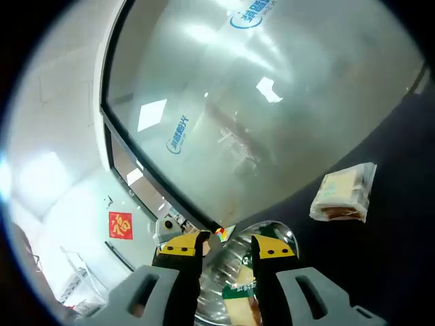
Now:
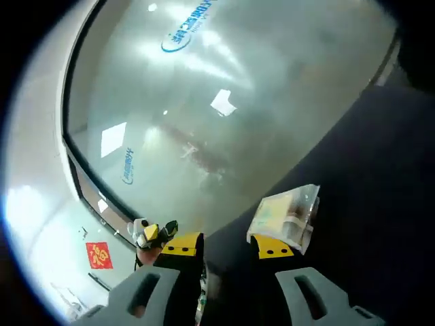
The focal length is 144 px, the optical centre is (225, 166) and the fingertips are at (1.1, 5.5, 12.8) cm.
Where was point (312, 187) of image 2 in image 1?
[371, 165]
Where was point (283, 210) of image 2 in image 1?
[349, 182]
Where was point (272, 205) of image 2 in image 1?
[335, 180]
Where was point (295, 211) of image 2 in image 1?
[362, 181]
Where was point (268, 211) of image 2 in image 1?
[332, 185]
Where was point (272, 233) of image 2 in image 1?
[340, 201]
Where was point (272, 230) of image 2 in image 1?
[340, 198]
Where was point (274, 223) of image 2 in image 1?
[342, 193]
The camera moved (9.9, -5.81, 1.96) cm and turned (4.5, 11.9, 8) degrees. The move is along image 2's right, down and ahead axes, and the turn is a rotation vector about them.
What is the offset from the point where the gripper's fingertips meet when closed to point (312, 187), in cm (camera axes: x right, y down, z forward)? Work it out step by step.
Same point in image 1: (371, 165)
Lens distortion: too large to triangulate
Depth ≈ 20.5 cm
Right of the camera ≈ 14.5 cm
Down from the camera ≈ 3.4 cm
Offset = (right, down, depth) − fingertips = (14.5, 3.4, 20.5) − (1.1, 5.5, 12.8) = (13.4, -2.1, 7.7) cm
Would closing now pinch that exact spot? no
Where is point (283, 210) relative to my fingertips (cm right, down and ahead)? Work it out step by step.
Same point in image 1: (349, 182)
Lens distortion: too large to triangulate
Depth ≈ 22.3 cm
Right of the camera ≈ 9.8 cm
Down from the camera ≈ 7.6 cm
Offset = (right, down, depth) − fingertips = (9.8, 7.6, 22.3) − (1.1, 5.5, 12.8) = (8.7, 2.1, 9.5) cm
Would closing now pinch that exact spot? no
